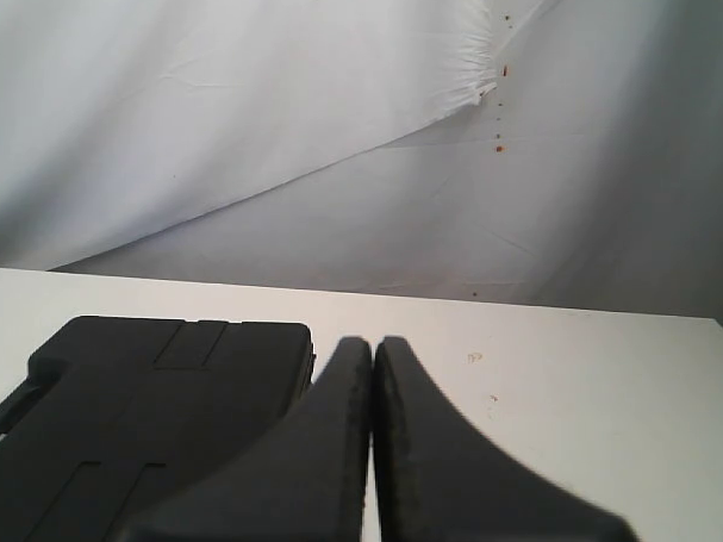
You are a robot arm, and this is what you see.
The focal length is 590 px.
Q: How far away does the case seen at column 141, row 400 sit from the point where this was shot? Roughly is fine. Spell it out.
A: forty-two centimetres
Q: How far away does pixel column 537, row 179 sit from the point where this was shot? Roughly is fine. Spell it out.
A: eighty-nine centimetres
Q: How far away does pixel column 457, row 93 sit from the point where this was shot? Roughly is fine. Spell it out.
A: eighty-two centimetres
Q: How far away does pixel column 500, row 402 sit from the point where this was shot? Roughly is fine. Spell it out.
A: fifty-two centimetres
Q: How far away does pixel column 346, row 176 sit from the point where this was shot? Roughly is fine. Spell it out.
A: ninety centimetres
